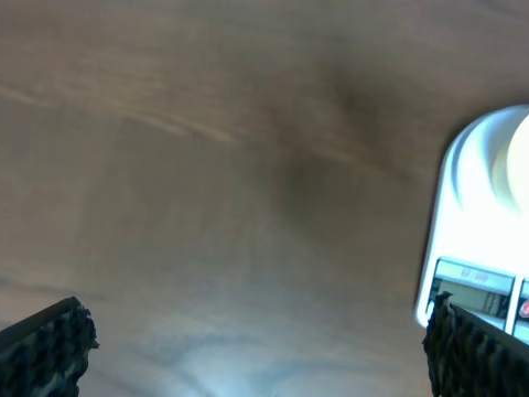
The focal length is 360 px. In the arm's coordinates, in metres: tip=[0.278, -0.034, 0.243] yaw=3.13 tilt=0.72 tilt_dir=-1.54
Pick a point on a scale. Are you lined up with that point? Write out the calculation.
Scale: pixel (521, 275)
Spot straight below the gripper: (271, 303)
Error right in the image ≈ 0.219 m
Error up in the image ≈ 0.026 m
Image right, in the arm's axes = (cos(yaw), sin(yaw)) = (cos(3.13), sin(3.13)) = (-1.000, 0.012)
Image up, in the arm's axes = (-sin(yaw), cos(yaw)) = (-0.012, -1.000)
Move = error right × image right + error up × image up = 0.219 × (-1.000, 0.012) + 0.026 × (-0.012, -1.000) = (-0.219, -0.023) m
Target = tip + move = (0.278, -0.034) + (-0.219, -0.023) = (0.059, -0.057) m
Length of the move = √((-0.219)² + (-0.023)²) = 0.220 m
Lined up (within 0.02 m)? 0.220 ≥ 0.02, so no
